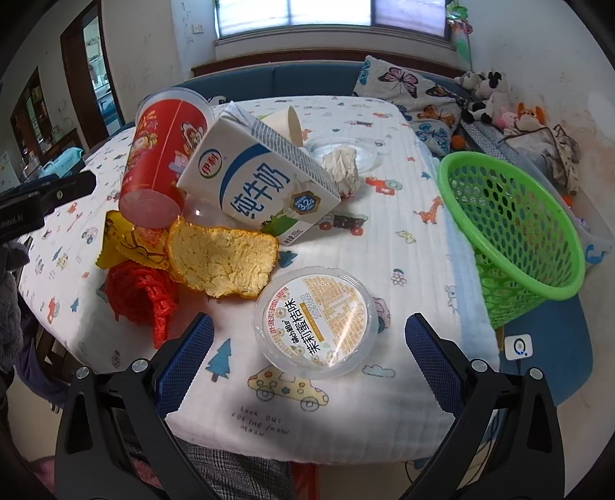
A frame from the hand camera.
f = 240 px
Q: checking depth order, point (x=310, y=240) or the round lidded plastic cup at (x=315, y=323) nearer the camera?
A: round lidded plastic cup at (x=315, y=323)
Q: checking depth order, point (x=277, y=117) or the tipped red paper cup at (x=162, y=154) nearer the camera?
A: tipped red paper cup at (x=162, y=154)
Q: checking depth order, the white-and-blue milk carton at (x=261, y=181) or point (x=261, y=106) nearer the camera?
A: white-and-blue milk carton at (x=261, y=181)
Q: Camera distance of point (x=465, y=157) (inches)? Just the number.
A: 11.5
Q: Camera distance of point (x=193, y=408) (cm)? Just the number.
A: 11.8
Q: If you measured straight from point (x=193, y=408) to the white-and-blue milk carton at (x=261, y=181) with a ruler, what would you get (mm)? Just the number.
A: 164
